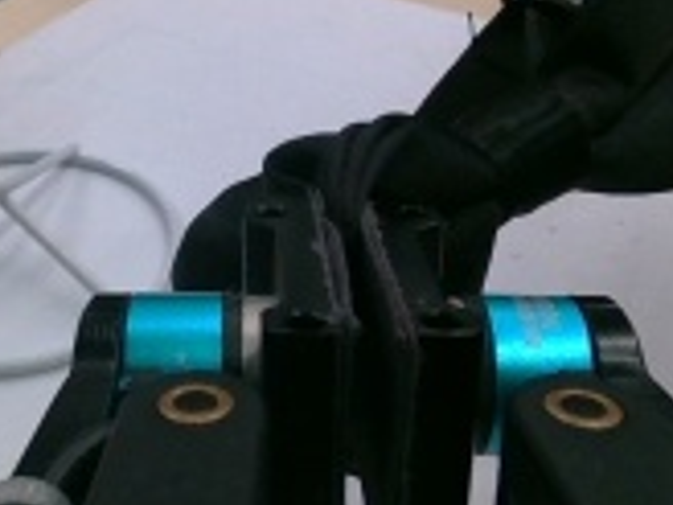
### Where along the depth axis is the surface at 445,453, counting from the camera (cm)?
about 8.2 cm

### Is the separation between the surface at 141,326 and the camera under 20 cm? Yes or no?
yes

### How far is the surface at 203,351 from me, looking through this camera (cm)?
about 8.2 cm

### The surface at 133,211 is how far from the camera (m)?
about 0.381 m

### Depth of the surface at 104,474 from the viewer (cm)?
about 6.1 cm

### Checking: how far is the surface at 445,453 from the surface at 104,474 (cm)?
about 3.3 cm

